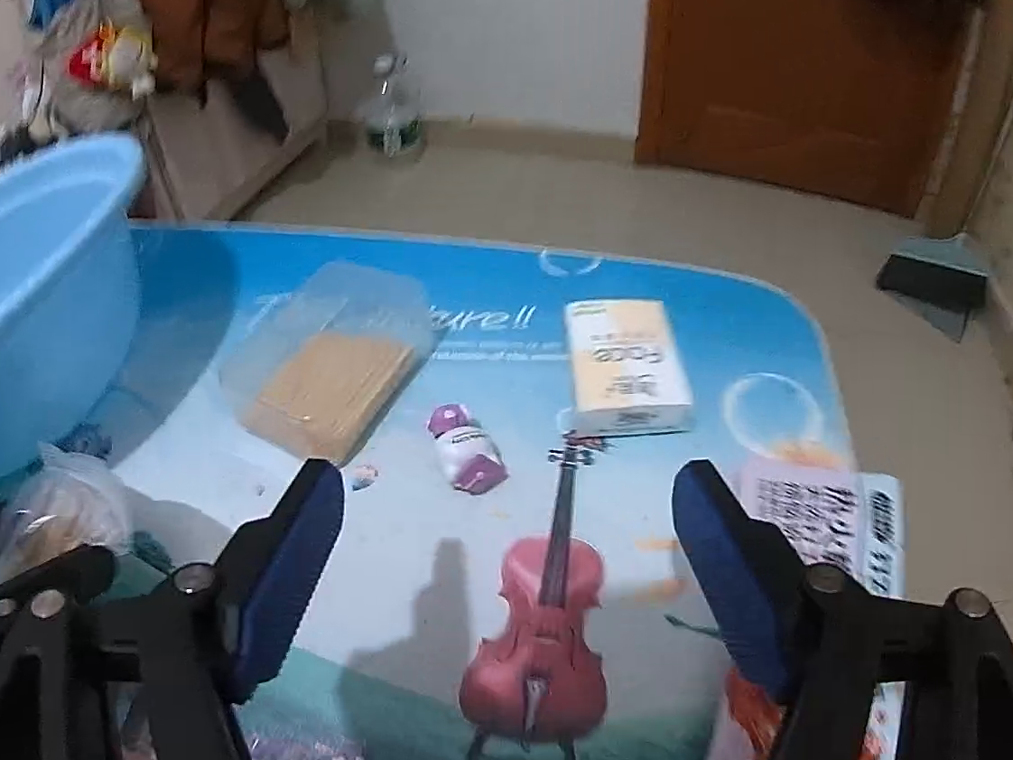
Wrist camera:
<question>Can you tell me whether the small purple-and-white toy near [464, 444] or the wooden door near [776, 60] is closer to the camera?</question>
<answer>the small purple-and-white toy</answer>
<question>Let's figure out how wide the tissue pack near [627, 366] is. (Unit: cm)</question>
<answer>4.7 cm</answer>
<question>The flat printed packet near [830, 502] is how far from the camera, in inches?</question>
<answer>7.0 in</answer>
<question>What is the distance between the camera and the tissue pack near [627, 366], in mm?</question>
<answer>223 mm</answer>
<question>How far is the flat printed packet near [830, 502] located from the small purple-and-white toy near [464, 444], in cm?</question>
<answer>14.4 cm</answer>
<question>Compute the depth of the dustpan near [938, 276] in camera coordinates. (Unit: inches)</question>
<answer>39.6 in</answer>
